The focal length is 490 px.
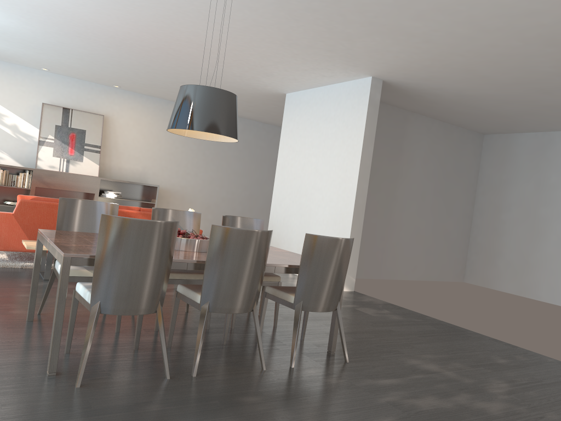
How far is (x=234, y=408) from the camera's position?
270cm

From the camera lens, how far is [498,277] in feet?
31.7

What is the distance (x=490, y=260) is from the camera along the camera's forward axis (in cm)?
985

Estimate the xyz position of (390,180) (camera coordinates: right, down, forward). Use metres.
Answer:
(2.01, -0.47, 8.87)

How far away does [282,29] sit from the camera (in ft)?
18.4

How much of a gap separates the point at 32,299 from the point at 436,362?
3.31 meters

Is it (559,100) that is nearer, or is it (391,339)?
(391,339)

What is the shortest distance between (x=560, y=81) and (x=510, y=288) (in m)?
4.65

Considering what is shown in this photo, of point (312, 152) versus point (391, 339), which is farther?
point (312, 152)

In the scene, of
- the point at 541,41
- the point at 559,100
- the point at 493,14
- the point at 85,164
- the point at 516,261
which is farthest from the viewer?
the point at 85,164

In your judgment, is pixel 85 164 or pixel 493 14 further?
pixel 85 164

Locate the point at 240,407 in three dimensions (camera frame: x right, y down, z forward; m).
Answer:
(-0.22, 1.13, 2.72)

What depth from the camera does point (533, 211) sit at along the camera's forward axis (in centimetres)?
921

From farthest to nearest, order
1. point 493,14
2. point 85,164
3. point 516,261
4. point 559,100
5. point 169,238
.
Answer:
point 85,164 → point 516,261 → point 559,100 → point 493,14 → point 169,238

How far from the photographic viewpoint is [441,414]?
3005mm

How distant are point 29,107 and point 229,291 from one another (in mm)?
8458

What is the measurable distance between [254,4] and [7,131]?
689 cm

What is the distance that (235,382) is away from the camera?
3077 mm

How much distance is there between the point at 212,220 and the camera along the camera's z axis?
12.2 meters

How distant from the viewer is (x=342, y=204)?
7.28 meters

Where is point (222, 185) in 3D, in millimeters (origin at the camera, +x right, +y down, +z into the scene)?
(-1468, -520, 12221)

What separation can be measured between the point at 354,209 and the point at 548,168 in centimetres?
446

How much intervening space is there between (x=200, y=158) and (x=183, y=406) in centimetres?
959
